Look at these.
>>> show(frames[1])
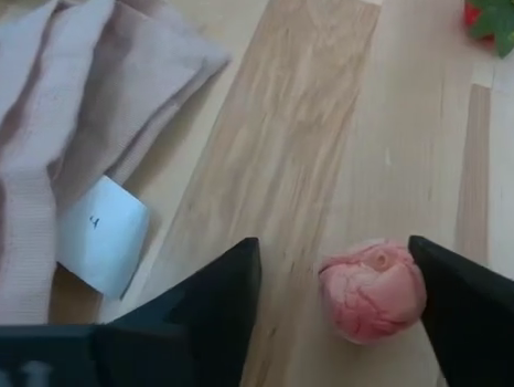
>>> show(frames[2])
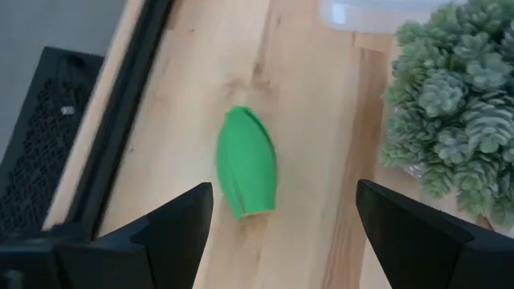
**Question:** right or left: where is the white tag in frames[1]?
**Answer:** Left.

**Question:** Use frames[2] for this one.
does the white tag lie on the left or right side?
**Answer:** Right.

